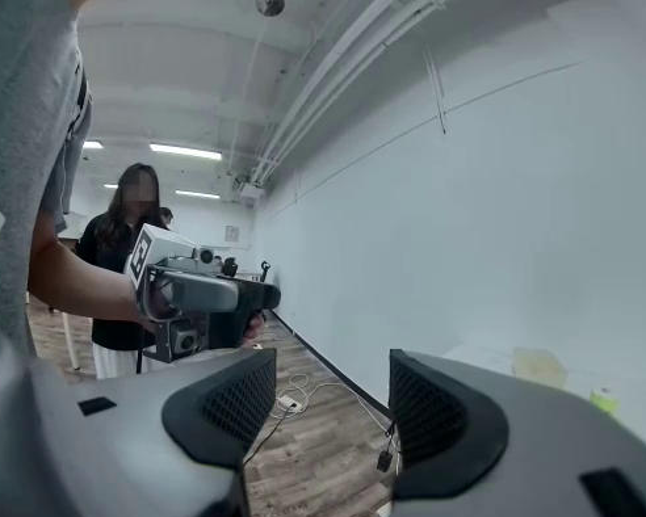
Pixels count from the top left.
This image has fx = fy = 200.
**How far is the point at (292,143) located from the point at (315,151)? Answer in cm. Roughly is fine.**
I get 35 cm.

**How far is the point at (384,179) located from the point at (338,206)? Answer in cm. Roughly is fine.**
I get 66 cm.

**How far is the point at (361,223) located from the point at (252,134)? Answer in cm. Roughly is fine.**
I get 313 cm.

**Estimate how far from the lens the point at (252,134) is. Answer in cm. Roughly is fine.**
332 cm.

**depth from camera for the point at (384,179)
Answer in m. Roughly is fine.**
The depth is 1.46 m.

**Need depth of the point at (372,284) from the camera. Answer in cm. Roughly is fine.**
154 cm.

